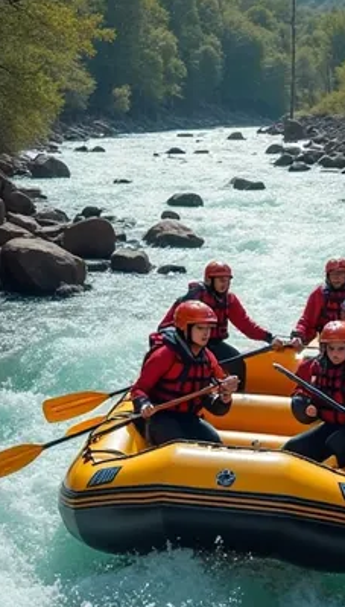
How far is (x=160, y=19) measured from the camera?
2200 inches

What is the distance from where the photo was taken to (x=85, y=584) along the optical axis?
529 centimetres

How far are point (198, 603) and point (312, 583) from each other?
689mm

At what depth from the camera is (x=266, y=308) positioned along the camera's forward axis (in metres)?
11.6

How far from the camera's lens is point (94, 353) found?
31.3 feet

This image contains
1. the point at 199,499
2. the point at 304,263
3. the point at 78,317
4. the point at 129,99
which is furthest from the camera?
the point at 129,99

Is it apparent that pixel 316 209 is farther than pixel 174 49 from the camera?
No

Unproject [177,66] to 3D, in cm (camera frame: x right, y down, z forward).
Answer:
(28, -1419, 5523)

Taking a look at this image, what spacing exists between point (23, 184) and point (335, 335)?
1644 cm

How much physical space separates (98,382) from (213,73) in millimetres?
58122

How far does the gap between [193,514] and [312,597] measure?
0.84 meters

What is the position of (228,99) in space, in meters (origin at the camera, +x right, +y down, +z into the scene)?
(4.23, -15.28, 69.09)

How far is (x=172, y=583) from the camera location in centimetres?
508

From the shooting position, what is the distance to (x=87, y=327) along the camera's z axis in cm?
1046

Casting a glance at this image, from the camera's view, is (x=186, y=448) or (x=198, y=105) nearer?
(x=186, y=448)

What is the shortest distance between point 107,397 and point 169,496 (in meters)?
1.99

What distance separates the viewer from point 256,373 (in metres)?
7.55

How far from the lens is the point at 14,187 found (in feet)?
56.2

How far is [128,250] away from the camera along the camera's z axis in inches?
534

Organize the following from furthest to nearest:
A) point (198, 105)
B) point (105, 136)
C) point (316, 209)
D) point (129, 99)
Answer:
point (198, 105) → point (129, 99) → point (105, 136) → point (316, 209)

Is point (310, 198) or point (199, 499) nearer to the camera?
point (199, 499)

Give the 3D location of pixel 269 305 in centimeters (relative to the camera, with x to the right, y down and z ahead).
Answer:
(123, 2, 1167)

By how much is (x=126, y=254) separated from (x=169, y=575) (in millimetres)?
8437
